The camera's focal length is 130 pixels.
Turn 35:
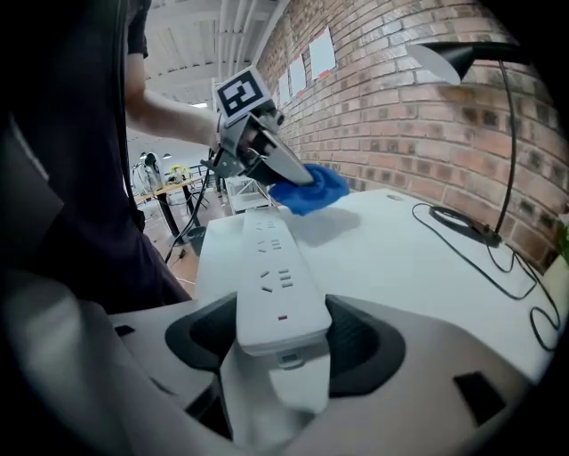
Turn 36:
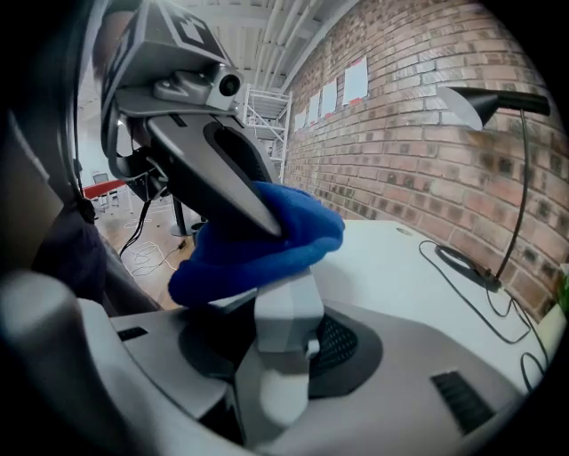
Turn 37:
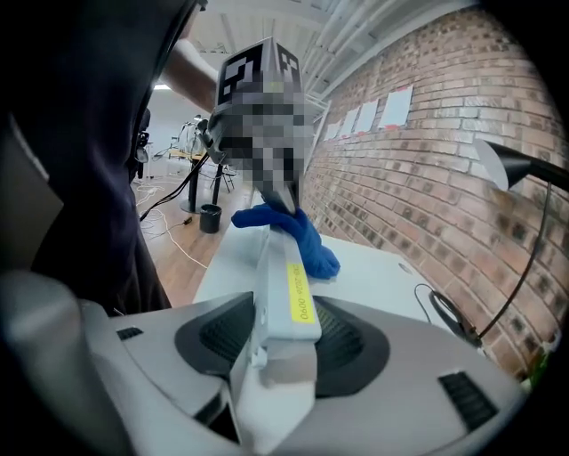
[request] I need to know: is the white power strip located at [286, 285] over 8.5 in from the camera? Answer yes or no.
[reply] No
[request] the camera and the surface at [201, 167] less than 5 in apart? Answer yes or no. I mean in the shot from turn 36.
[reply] Yes
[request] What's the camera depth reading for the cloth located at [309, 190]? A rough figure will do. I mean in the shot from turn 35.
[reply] 7 in
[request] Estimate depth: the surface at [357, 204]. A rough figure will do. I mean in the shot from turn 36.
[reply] 25 in
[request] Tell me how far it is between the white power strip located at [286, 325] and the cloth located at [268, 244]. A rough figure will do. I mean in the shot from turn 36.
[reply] 2 in
